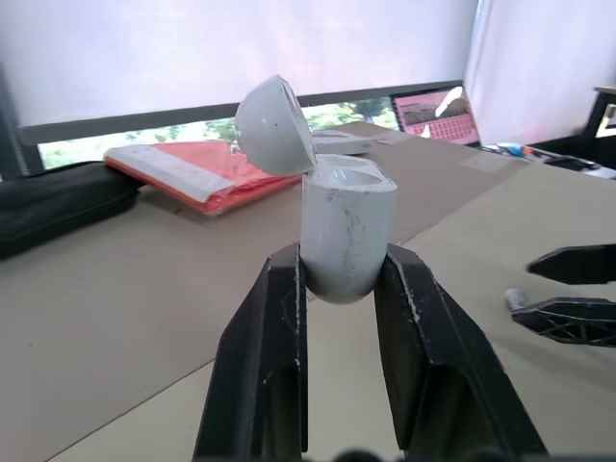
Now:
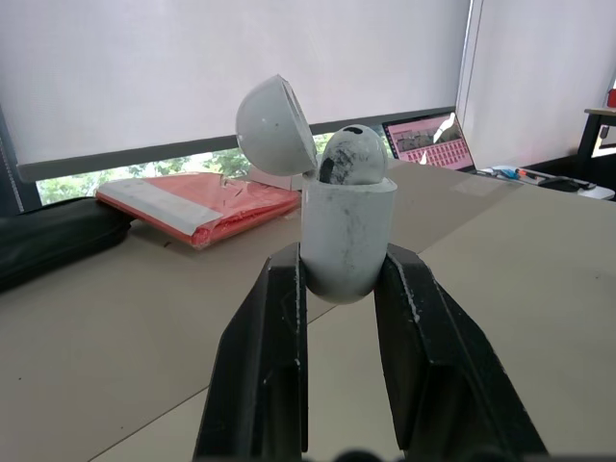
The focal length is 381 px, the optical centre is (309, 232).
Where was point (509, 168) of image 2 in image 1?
[514, 146]
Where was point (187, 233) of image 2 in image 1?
[199, 200]
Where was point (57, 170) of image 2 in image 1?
[60, 133]
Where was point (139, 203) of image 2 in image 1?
[149, 169]
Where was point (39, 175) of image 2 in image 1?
[42, 138]
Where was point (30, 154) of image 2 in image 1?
[32, 116]
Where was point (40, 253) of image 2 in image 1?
[53, 216]
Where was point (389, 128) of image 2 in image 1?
[396, 100]
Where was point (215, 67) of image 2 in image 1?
[221, 31]
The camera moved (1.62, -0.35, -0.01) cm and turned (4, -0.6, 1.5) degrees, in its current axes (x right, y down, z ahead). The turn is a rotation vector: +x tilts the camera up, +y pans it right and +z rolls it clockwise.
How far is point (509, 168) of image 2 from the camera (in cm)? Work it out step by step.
Same point in image 1: (514, 146)
Lens distortion: small
Without the rotation = (514, 146) rotated by (-4, 0.6, -1.5) degrees = (514, 168)
Parallax in x = 514 - 509 = 5 px, too small to triangulate
Depth ≈ 126.4 cm
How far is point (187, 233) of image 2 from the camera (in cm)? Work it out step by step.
Same point in image 1: (199, 200)
Lens distortion: small
Without the rotation = (199, 200) rotated by (-4, 0.6, -1.5) degrees = (203, 230)
Parallax in x = 203 - 187 = 16 px
Pixels from centre = 203 - 309 = -106 px
Depth = (focal length · move right - pixels from centre · move ahead) / parallax = (381 · 1.62 - (-106) · (-0.01)) / 16 = (617.22 - 1.06) / 16 = 616.16 / 16 = 38.5 cm
